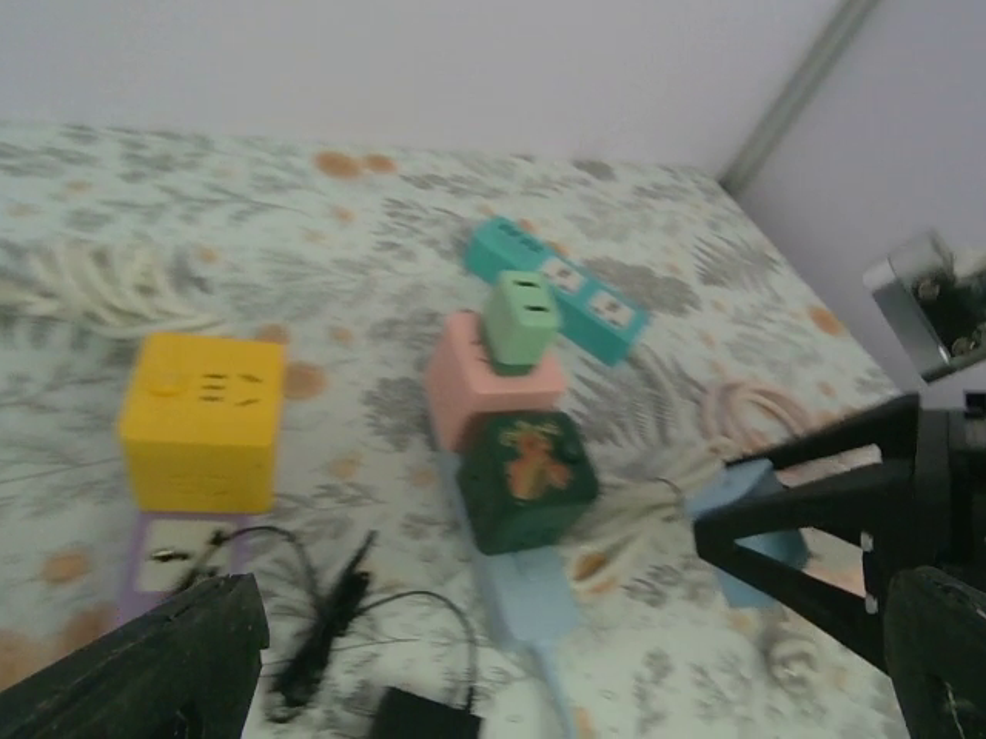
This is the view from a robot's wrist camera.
1. How close are the fingertips to the teal power strip @ (606, 319), distance-wise in m? Format: JSON
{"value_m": 0.447}
2. Suppose you drive the end effector forward by 0.1 m. Would you still come up short of the purple power strip @ (181, 531)? Format: JSON
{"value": true}
3. Left or right of the gripper: the purple power strip @ (181, 531)? Format: JSON
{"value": "left"}
